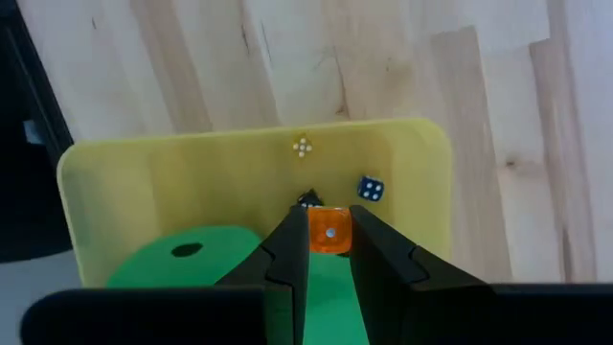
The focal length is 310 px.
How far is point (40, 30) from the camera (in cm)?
20.0
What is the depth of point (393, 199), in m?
0.216
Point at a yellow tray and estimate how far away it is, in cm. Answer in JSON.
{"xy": [151, 187], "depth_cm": 21.8}
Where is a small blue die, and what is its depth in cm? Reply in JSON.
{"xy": [371, 188], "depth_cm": 21.0}
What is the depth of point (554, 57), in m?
0.196
